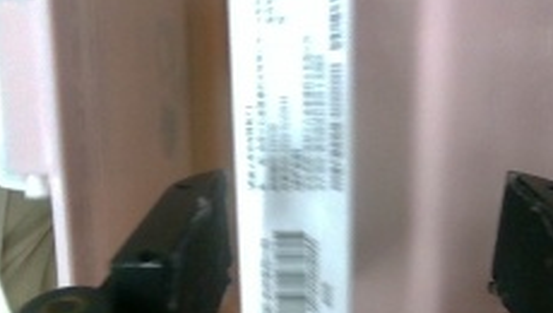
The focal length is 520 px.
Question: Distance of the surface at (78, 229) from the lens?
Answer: 10.9 cm.

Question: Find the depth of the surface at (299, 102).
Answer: 10.9 cm.

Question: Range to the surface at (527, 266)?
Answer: 8.8 cm.

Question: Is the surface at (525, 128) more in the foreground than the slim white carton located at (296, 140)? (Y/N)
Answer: N.

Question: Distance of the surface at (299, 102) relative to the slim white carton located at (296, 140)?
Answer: 0.8 cm.

